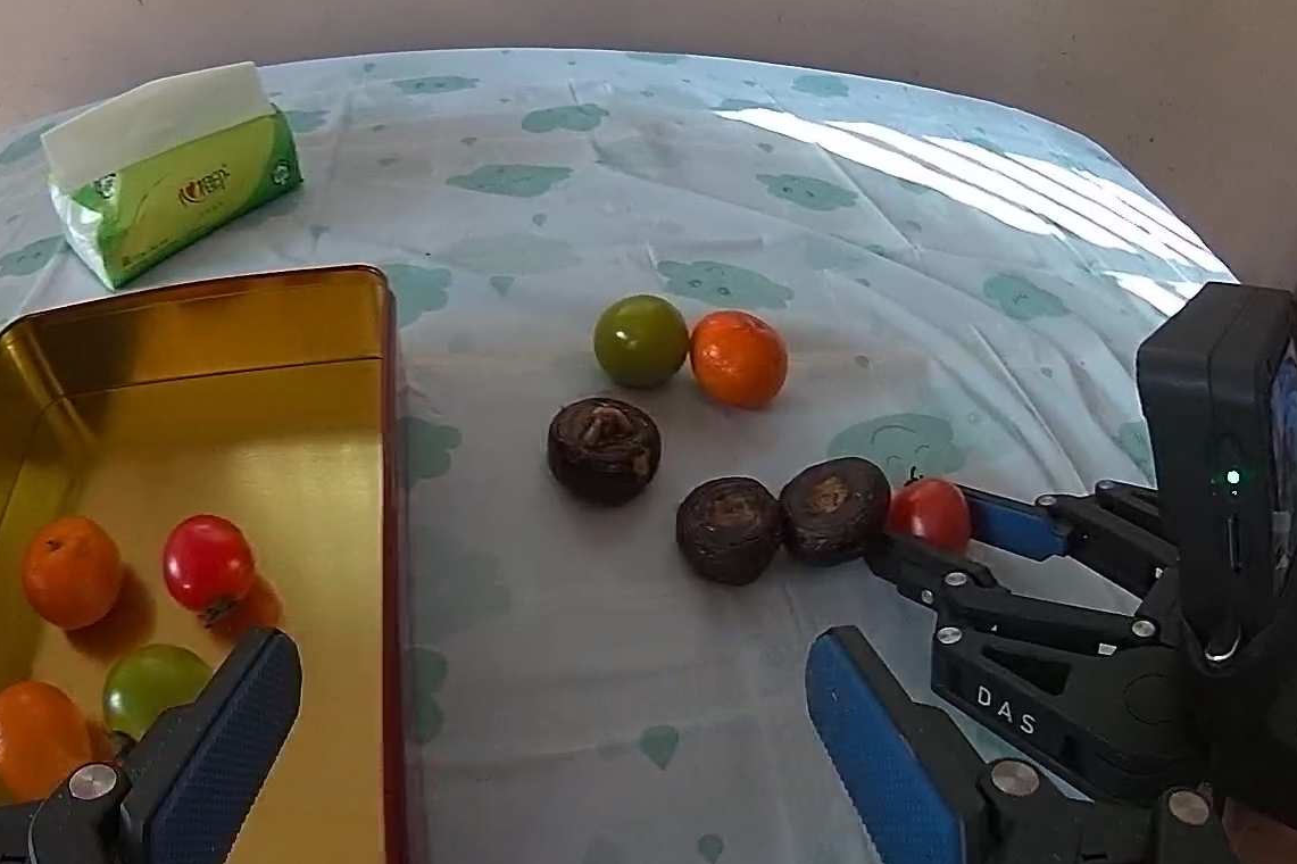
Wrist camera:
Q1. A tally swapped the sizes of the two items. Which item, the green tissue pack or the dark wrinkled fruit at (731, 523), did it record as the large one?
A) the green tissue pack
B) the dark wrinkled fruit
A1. B) the dark wrinkled fruit

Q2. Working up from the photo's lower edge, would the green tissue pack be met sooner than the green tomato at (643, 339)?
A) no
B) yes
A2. A) no

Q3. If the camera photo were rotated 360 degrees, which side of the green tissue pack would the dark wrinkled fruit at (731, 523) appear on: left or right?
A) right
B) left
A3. A) right

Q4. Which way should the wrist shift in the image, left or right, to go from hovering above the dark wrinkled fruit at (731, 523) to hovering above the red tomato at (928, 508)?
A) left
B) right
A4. B) right

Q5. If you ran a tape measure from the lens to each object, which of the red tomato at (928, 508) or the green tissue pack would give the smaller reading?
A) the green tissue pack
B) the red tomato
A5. B) the red tomato

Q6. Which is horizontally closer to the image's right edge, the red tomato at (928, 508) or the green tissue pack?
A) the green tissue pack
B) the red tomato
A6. B) the red tomato

